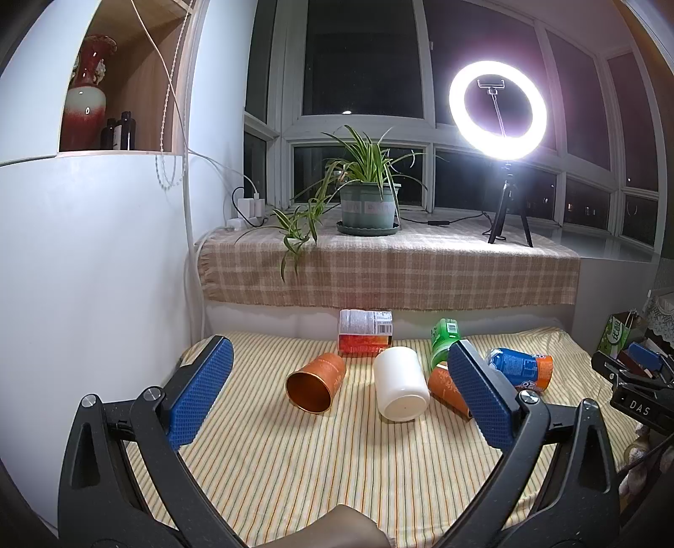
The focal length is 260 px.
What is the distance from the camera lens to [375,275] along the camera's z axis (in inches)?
19.11

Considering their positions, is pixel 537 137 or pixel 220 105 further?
pixel 220 105

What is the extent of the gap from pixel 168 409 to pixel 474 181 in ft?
4.490

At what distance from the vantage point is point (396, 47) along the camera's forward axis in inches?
36.01

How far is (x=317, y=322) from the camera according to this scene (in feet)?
1.735

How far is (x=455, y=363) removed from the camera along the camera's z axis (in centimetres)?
9.7

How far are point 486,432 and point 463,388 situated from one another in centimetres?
2.4

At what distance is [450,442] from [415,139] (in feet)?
3.758

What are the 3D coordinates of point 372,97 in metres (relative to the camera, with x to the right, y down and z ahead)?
(0.158, -0.786, 1.014)

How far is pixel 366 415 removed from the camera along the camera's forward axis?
32.0 centimetres

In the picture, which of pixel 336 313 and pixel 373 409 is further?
pixel 336 313

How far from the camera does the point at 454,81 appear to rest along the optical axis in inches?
18.00

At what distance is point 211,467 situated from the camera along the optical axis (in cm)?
21.3

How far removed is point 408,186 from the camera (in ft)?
3.820

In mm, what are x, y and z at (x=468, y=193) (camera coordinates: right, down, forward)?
(643, -363, 1134)

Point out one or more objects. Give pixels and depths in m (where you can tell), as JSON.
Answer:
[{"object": "checked cloth", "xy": [388, 270], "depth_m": 0.481}, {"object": "white cup", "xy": [400, 390], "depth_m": 0.289}, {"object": "striped cloth", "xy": [295, 464], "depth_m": 0.239}, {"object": "orange cup", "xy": [316, 382]}, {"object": "white cabinet wall", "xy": [84, 295]}, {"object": "red-and-white cup", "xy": [365, 332], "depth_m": 0.429}]

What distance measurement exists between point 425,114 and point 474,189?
43.9 cm

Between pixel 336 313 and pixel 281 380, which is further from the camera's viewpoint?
pixel 336 313
